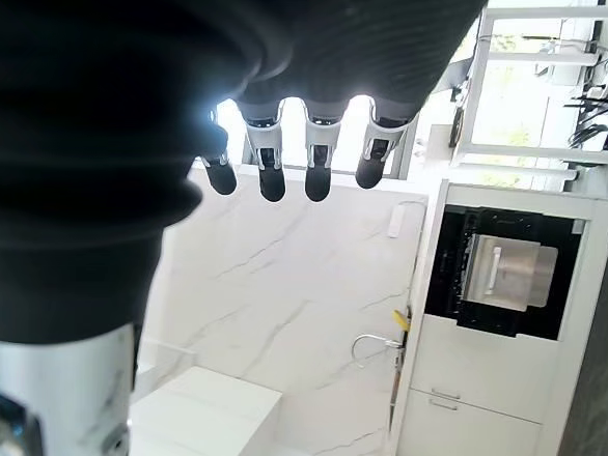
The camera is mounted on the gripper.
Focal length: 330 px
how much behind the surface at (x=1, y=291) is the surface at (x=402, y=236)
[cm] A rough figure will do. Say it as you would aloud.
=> One hundred seventy-three centimetres
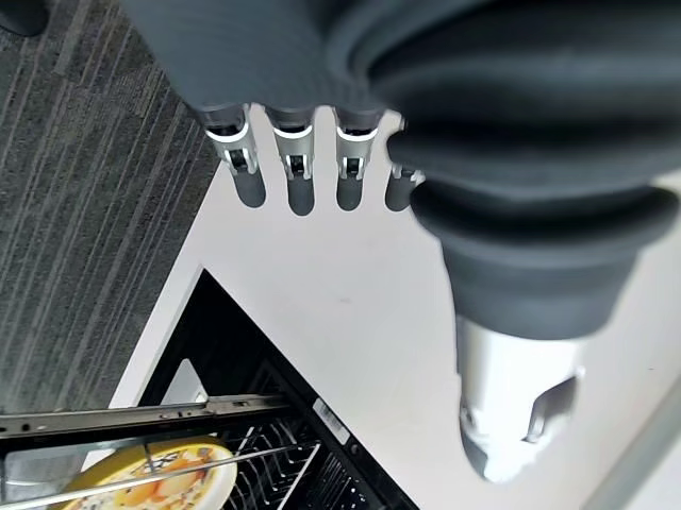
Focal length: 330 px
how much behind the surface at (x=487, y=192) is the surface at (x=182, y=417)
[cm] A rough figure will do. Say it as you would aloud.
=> Twenty-six centimetres
